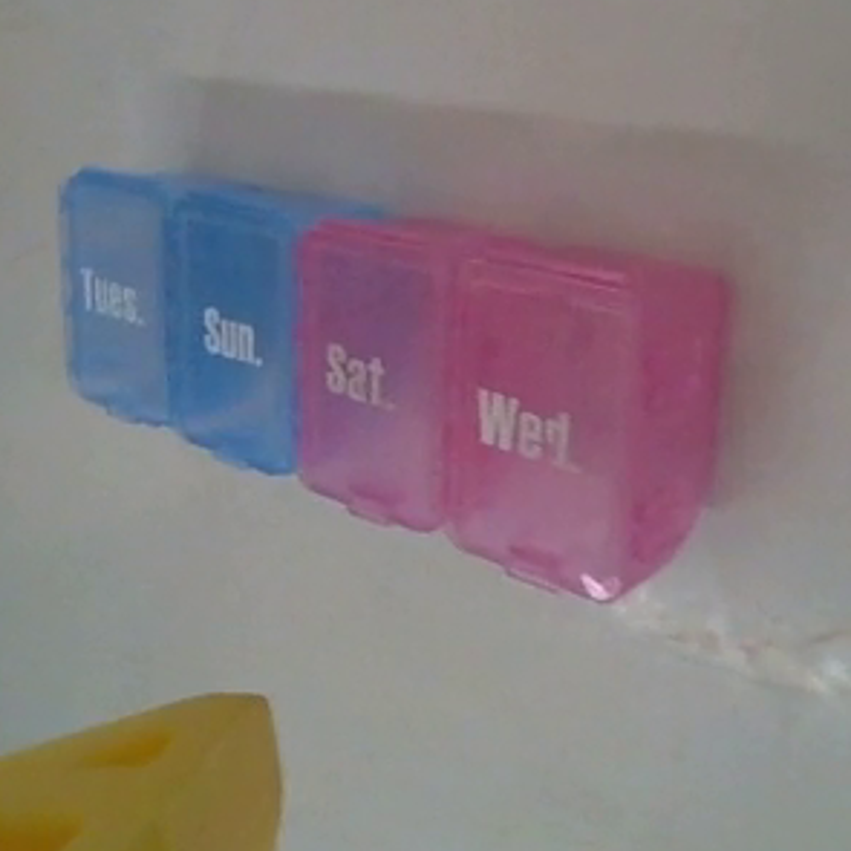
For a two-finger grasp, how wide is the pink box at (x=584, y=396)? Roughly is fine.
34 millimetres
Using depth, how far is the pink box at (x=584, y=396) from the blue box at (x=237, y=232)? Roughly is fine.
62 millimetres
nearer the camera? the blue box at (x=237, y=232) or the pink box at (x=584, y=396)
The pink box
